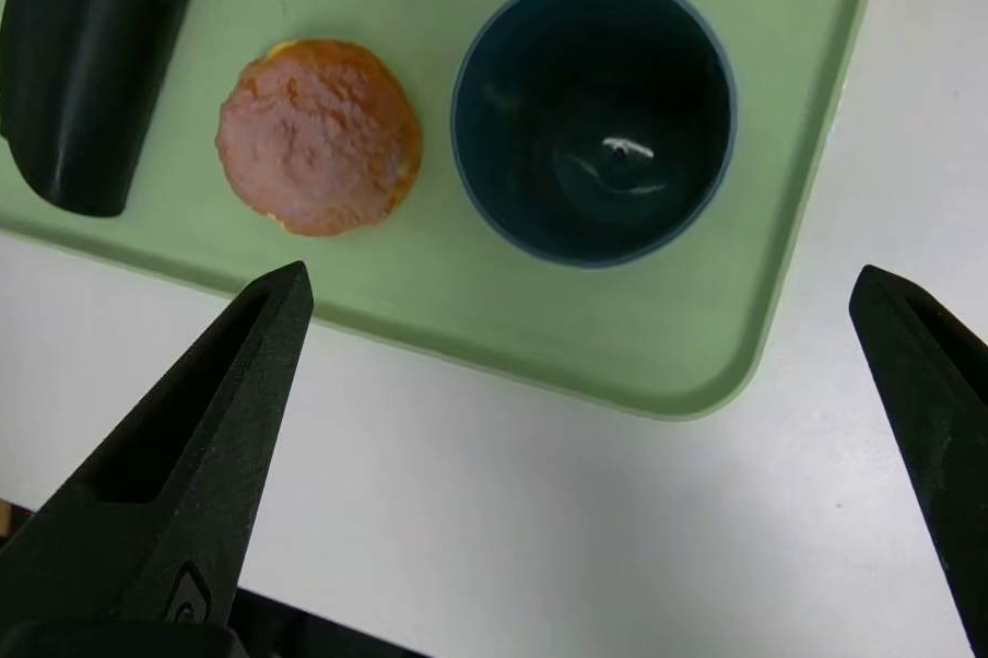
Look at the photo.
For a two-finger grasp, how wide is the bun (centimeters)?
I'd estimate 7.3 cm.
